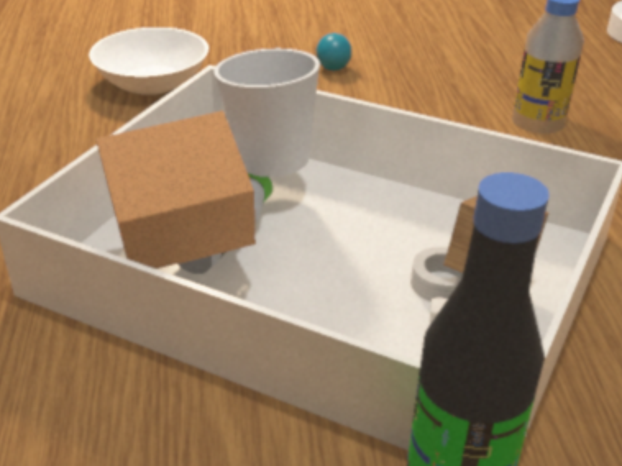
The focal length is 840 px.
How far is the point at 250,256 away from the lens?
0.706 metres

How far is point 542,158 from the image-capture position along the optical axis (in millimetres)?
723

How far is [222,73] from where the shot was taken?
72.8 centimetres

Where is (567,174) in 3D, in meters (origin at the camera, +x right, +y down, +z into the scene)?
(0.215, -0.049, 0.721)

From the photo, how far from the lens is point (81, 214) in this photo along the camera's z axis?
70.8 centimetres

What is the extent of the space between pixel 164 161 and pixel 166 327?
120 millimetres

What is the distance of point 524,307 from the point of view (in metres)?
0.393

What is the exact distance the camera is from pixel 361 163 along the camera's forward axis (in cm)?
81.1

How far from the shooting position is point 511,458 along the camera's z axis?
438mm

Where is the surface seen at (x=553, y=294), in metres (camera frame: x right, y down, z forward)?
(0.192, 0.049, 0.671)

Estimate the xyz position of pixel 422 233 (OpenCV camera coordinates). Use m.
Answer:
(0.097, 0.001, 0.736)

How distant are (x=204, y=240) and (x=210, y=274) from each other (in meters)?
0.065

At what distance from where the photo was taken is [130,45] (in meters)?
1.002

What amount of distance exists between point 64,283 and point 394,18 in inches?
26.64

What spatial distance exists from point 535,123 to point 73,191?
0.476 meters

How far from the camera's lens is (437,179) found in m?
0.782
